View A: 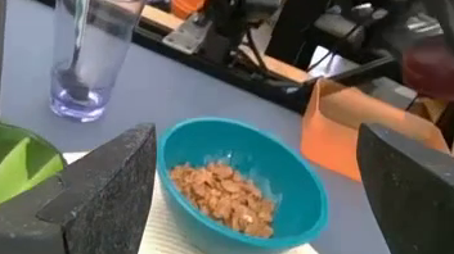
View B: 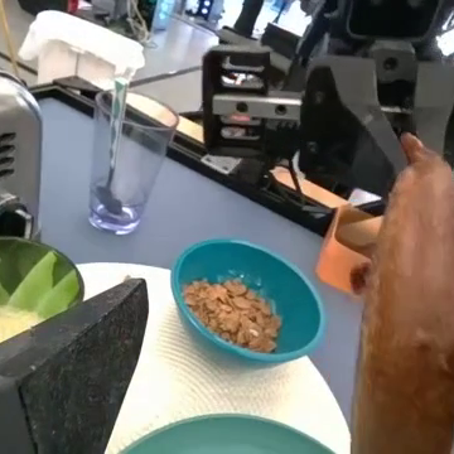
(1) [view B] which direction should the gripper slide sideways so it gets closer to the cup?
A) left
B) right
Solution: A
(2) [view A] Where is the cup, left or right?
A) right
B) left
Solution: B
